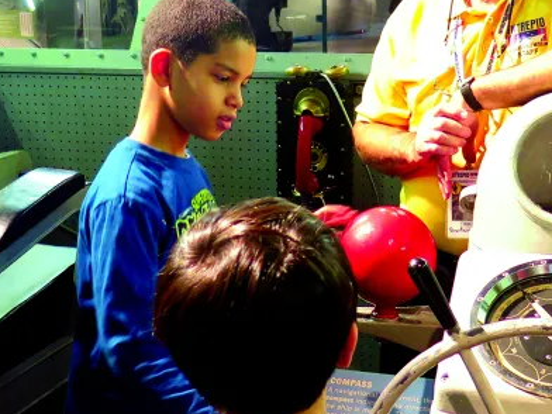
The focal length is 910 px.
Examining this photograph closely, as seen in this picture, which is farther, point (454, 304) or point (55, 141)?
point (55, 141)

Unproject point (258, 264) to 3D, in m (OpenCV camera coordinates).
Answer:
(-0.02, 0.05, 0.86)

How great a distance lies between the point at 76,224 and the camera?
3.05m

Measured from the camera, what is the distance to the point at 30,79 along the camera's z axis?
10.2ft

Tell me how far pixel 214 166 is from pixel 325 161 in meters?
0.40

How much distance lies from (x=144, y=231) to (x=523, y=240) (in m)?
0.65

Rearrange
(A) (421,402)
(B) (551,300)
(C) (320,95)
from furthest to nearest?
(C) (320,95), (A) (421,402), (B) (551,300)

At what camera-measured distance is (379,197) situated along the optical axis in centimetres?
272

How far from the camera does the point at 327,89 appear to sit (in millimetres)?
2631

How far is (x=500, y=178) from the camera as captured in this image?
1518mm

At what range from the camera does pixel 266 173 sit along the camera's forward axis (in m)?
2.82

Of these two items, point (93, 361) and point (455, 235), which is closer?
point (93, 361)

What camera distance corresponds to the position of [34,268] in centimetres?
245

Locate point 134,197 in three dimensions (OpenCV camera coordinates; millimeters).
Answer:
(-246, -16, 1609)

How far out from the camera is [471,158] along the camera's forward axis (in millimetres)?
2052

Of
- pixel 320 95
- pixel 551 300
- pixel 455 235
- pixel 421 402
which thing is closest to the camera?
pixel 551 300

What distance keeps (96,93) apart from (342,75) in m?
0.86

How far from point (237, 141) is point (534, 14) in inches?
44.0

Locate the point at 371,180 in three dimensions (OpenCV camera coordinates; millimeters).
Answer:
(284, -78, 2699)

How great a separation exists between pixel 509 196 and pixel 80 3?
216 inches

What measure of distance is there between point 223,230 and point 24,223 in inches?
46.1

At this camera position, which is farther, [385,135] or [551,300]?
[385,135]

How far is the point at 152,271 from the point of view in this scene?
62.3 inches
